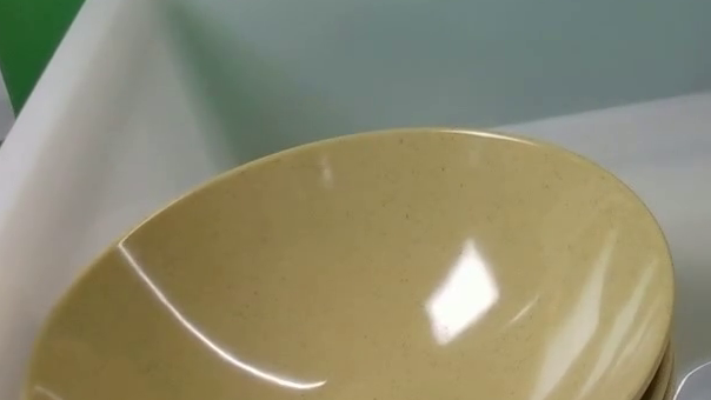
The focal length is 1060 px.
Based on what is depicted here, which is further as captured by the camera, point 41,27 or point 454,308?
point 41,27

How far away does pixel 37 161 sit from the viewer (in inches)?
18.10

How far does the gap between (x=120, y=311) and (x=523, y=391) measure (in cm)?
15.6

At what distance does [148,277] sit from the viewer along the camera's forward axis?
1.443 feet

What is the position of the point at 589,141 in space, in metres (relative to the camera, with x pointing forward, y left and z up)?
(0.650, -0.145, 0.036)

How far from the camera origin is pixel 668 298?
0.338 metres

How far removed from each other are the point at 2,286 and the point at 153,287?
0.057 meters

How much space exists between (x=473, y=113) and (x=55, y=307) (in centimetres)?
34.3

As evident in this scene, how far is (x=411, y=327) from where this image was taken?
45.1cm

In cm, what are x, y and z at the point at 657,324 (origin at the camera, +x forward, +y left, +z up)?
(33.4, -9.7, -4.0)

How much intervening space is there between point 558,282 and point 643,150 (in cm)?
24.4

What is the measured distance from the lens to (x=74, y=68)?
534 mm

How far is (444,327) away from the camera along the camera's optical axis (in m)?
0.446

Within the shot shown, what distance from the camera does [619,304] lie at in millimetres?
376

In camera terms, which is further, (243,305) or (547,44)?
(547,44)

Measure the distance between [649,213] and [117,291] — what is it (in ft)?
0.674

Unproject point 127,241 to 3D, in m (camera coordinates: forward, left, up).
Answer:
(0.445, 0.090, -0.016)

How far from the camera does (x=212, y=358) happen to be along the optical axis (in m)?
0.437

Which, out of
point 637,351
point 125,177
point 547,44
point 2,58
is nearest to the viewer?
point 637,351

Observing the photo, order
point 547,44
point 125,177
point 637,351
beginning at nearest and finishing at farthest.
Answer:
point 637,351 < point 125,177 < point 547,44

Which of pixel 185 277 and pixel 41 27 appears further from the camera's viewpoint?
pixel 41 27

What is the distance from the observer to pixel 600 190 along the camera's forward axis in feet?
1.333

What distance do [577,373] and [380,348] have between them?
97 millimetres
